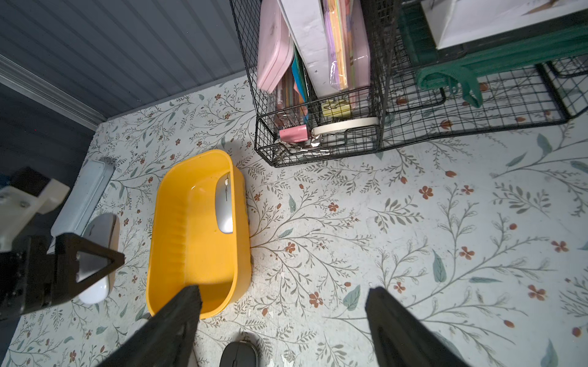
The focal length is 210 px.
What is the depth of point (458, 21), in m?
0.17
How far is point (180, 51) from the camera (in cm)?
49.8
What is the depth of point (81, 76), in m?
0.57
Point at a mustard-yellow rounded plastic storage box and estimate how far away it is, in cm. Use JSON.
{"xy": [203, 256], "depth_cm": 37.7}
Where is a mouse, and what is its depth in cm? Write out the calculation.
Position in the image: (223, 203)
Edge pixels: (222, 176), (225, 233)
Apparent size = √((225 - 222)² + (233 - 176)²) = 57 px
Actual size ≈ 10.2 cm
Depth = focal length · actual size / apparent size = 210 · 10.2 / 57 = 37.6 cm
